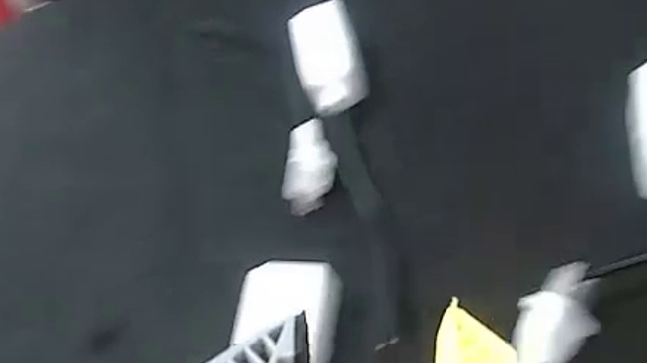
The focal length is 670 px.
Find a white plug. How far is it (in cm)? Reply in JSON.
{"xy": [327, 56], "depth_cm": 34.1}
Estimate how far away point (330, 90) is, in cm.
33.5
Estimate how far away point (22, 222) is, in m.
0.362
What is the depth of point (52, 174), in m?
0.374
